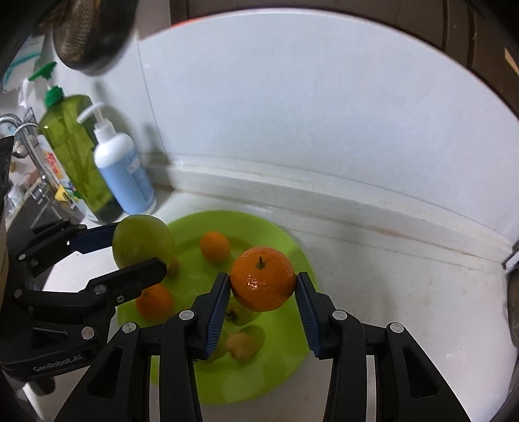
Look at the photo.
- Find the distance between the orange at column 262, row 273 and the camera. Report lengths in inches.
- 4.2 in
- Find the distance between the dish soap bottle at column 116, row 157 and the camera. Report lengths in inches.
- 7.3 in
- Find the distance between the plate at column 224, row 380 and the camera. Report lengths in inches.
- 5.4 in
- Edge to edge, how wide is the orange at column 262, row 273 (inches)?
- 1.5 in
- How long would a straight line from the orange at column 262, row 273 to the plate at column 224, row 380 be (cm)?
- 12.3 cm
